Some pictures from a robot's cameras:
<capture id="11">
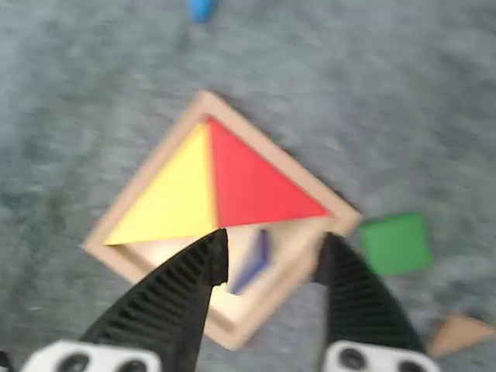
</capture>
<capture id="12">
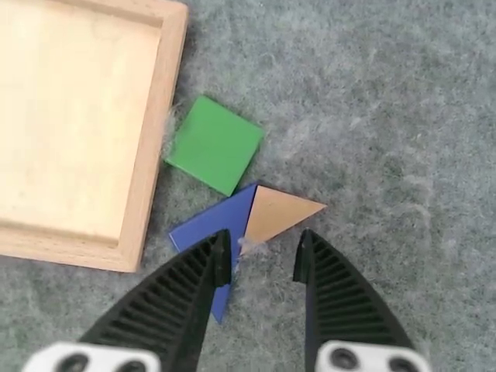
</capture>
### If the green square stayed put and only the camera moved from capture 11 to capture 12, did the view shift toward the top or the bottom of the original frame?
The bottom

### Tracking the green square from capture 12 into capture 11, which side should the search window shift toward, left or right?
Right

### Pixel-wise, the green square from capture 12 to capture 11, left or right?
Right

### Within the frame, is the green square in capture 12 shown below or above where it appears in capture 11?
Above

